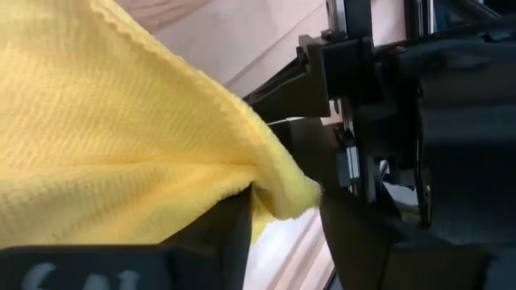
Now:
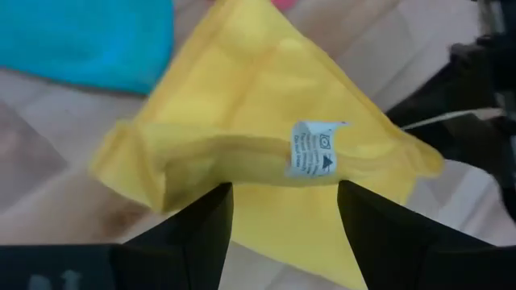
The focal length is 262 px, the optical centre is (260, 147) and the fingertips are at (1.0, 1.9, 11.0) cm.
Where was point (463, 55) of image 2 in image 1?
[304, 48]
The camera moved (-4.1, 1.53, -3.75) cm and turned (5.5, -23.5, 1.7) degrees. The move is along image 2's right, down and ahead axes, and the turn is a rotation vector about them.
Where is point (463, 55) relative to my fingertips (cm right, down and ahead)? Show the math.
Same point in image 1: (304, 48)
Lens distortion: small, but there's too little parallax to triangulate reliably
Estimated depth: about 14.3 cm
Right of the camera = (x - centre x) * depth / focal length = (463 - 260) * 14.3 / 262 = 11.1 cm
Down from the camera = (y - centre y) * depth / focal length = (55 - 147) * 14.3 / 262 = -5.0 cm
Offset = (right, down, depth) - fingertips = (11.1, -5.0, 14.3) - (1.0, 1.9, 11.0) = (10.1, -6.9, 3.3) cm
Would the fingertips close on that exact spot? no
